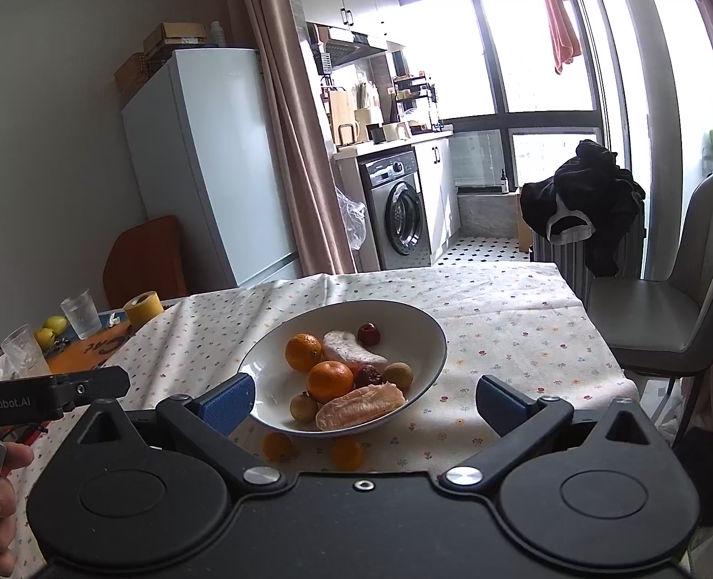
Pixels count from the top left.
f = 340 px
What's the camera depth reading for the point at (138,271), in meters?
The point at (138,271) is at a depth of 1.1 m.
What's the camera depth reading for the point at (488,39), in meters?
The point at (488,39) is at a depth of 2.0 m.
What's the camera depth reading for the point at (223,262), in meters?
The point at (223,262) is at a depth of 1.1 m.
